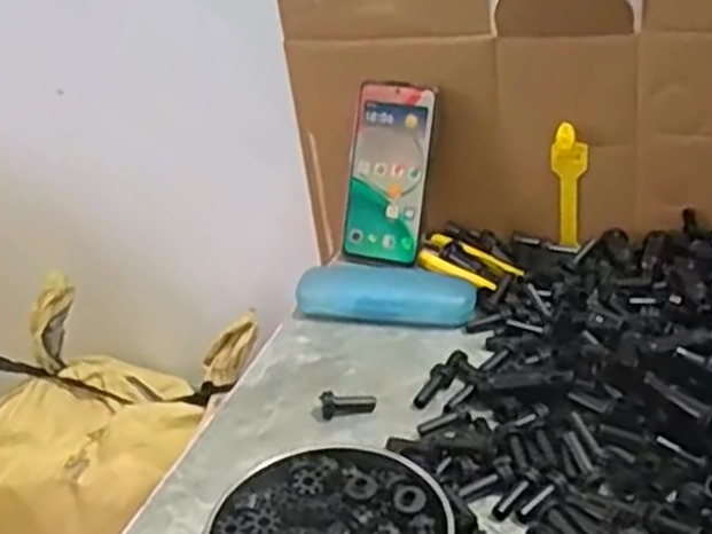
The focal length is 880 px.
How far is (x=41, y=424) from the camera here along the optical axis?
997 millimetres

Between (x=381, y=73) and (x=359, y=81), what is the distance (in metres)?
0.02

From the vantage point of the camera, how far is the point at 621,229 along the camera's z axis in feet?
2.72

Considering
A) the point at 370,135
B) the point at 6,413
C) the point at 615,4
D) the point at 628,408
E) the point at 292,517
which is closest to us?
the point at 292,517

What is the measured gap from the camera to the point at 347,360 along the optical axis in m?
0.71

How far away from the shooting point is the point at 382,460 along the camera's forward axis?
0.57 metres

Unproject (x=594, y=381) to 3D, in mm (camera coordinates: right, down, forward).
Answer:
(173, 83, 634)

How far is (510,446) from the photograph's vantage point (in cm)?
58.9

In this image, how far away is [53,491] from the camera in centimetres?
90.3

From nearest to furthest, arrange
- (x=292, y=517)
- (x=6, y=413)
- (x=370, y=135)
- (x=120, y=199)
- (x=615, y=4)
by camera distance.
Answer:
(x=292, y=517)
(x=615, y=4)
(x=370, y=135)
(x=6, y=413)
(x=120, y=199)

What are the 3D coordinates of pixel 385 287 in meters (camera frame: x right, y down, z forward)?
(0.026, 0.017, 0.759)

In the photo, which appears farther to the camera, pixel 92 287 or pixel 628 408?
pixel 92 287

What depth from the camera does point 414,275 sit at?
2.513 ft

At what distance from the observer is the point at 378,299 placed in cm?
75.8

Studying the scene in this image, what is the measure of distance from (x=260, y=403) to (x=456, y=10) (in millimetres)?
386

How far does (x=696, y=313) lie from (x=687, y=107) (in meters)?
0.21

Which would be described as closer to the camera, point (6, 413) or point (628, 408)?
point (628, 408)

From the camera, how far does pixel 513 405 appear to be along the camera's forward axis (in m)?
0.63

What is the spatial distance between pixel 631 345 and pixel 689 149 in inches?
9.05

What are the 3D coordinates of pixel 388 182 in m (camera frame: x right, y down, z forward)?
(0.031, -0.080, 0.843)

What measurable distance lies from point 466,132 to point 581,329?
0.24 m

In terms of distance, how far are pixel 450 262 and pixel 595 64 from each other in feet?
0.72

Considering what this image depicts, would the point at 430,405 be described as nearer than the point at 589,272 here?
Yes
